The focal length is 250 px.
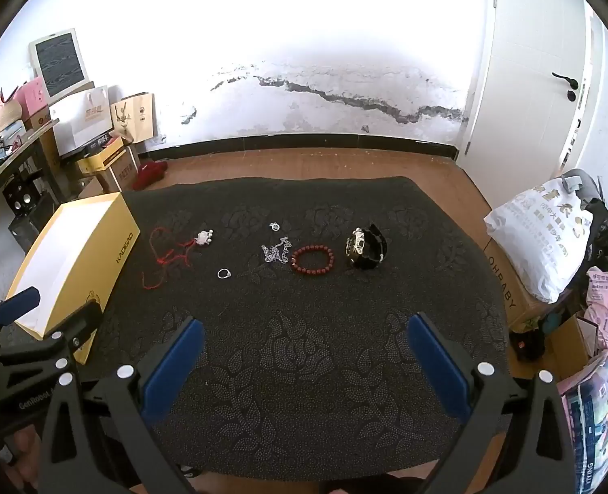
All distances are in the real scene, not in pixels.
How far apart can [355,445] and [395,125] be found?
5.773 feet

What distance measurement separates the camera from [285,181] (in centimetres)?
56.0

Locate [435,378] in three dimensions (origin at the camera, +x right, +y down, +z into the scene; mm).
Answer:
(51, 51, 76)

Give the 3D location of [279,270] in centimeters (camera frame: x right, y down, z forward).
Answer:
(-3.8, 3.7, 38.7)

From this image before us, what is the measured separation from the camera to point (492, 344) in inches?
10.85

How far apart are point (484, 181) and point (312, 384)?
1633mm

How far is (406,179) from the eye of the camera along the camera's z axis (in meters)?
0.576

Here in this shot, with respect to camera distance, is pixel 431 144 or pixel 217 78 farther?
pixel 431 144

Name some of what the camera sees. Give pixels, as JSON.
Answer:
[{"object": "bracelet", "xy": [312, 259]}, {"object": "white bag", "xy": [544, 242]}, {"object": "white door", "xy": [548, 85]}]

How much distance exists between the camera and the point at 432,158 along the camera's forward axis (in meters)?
1.591

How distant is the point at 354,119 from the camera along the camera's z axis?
4.843 ft

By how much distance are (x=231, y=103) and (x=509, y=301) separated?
5.905ft

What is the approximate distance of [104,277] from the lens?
1.067ft

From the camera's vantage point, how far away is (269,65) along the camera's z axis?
1.204 metres

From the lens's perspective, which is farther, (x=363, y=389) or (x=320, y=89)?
(x=320, y=89)

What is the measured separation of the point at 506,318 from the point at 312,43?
1.573 metres

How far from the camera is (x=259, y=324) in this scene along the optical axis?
1.064 feet

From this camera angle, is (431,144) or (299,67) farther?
(431,144)
